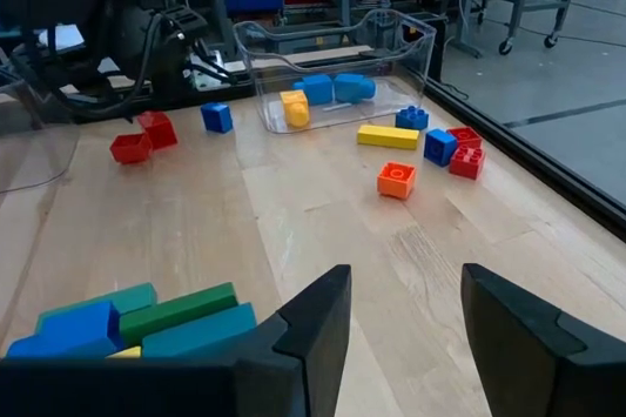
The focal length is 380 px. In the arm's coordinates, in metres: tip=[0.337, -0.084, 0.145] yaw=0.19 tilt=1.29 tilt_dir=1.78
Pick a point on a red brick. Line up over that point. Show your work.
Red brick: at (465, 153)
Spot straight below the gripper: below the picture
Error right in the picture ≈ 0.087 m
Error up in the picture ≈ 0.304 m
Picture right, in the arm's axes = (cos(yaw), sin(yaw)) = (cos(0.19), sin(0.19)) = (0.982, 0.189)
Picture up, in the arm's axes = (-sin(yaw), cos(yaw)) = (-0.189, 0.982)
Move = error right × picture right + error up × picture up = 0.087 × (0.982, 0.189) + 0.304 × (-0.189, 0.982) = (0.028, 0.315) m
New position = tip + move = (0.337, -0.084) + (0.028, 0.315) = (0.365, 0.231) m
Length of the move = √(0.028² + 0.315²) = 0.316 m
Lined up to begin with (within 0.02 m)? 0.316 ≥ 0.02, so no
